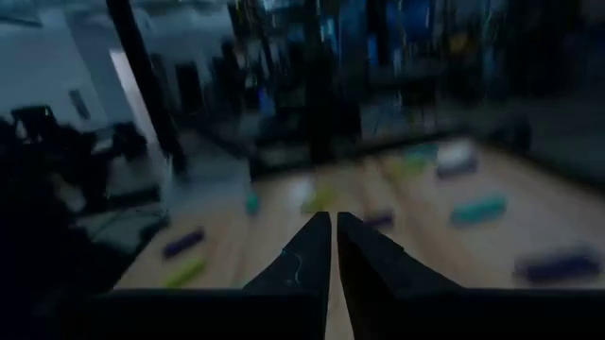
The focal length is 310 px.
[INFO] more remote of pixel [531, 174] and pixel [306, 251]: pixel [531, 174]
[INFO] distance pixel [10, 59] to pixel [531, 174]: 5988 mm
[INFO] closer: pixel [61, 52] or pixel [587, 181]: pixel [587, 181]
[INFO] viewer distance to pixel [10, 59]: 4218 mm
